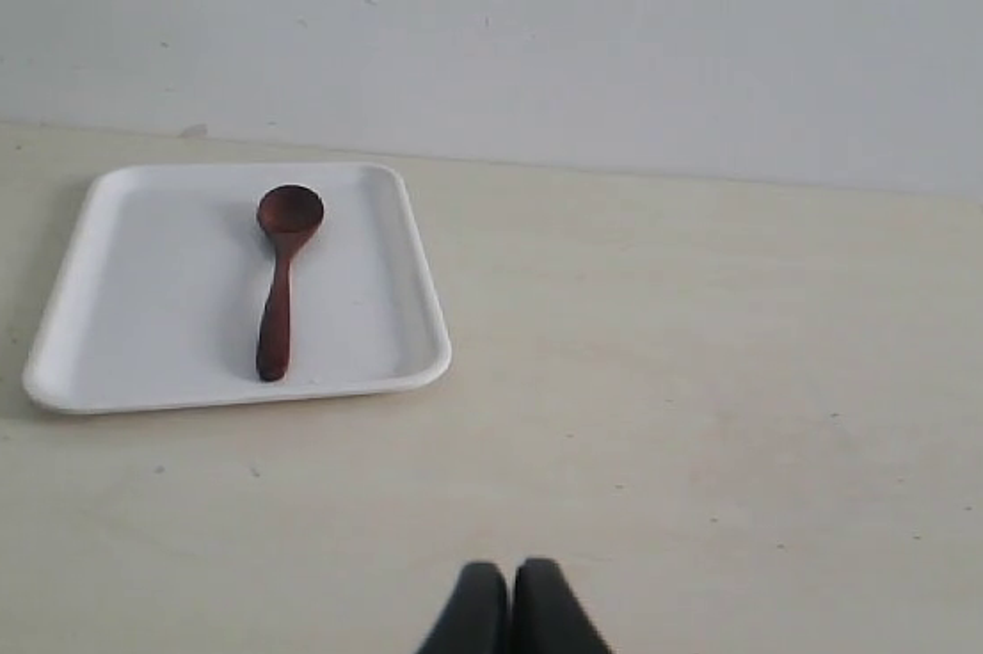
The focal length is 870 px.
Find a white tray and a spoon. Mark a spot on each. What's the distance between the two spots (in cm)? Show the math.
White tray: pixel (151, 319), depth ≈ 46.2 cm
Spoon: pixel (290, 214), depth ≈ 54.1 cm
Gap in the image plane ≈ 8.8 cm
Depth gap = 54.1 - 46.2 = 7.9 cm
Straight-line distance = √(gap in the image plane² + depth gap²) = √(8.8² + 7.9²) = 11.8 cm
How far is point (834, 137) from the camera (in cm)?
64.7
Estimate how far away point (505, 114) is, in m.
0.64
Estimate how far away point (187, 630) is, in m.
0.31
